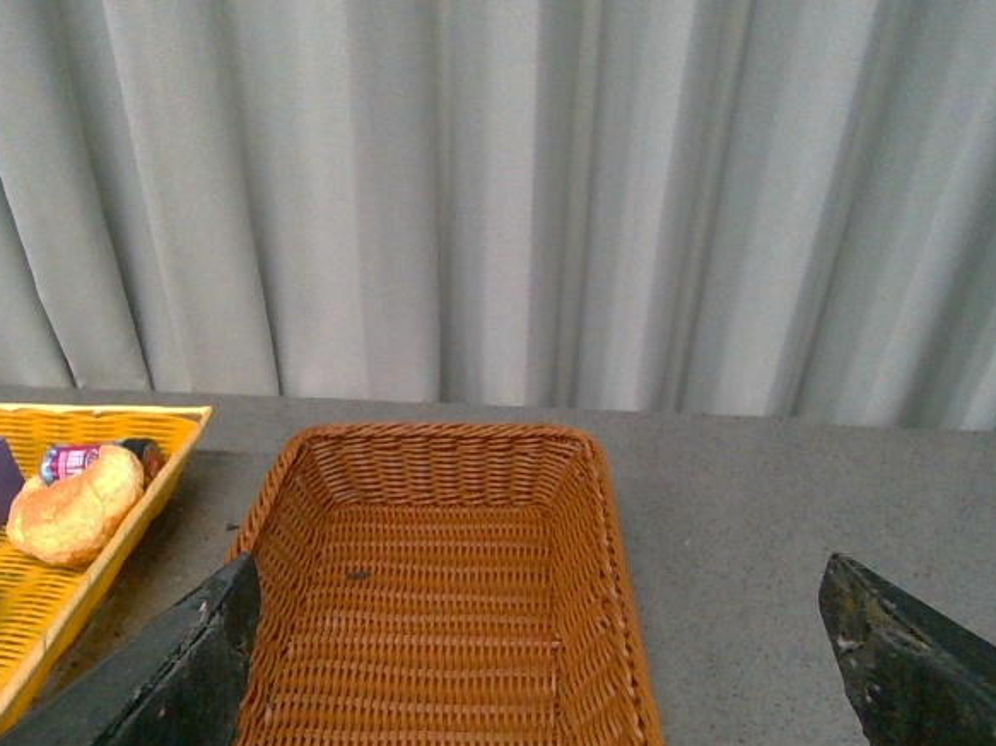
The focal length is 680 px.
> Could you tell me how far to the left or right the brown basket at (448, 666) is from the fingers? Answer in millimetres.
Maybe 22 mm to the left.
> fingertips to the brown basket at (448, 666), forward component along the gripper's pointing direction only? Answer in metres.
Still 0.202 m.
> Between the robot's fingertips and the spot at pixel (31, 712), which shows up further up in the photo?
In the photo, the robot's fingertips appear further up.
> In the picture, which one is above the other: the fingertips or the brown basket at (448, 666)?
In the picture, the fingertips are above the brown basket at (448, 666).
